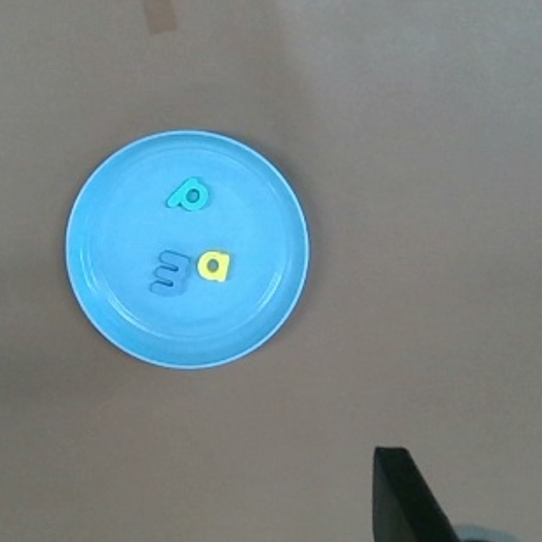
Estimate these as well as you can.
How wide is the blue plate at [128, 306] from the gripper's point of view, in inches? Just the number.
7.9
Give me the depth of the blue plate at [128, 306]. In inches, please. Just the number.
22.6
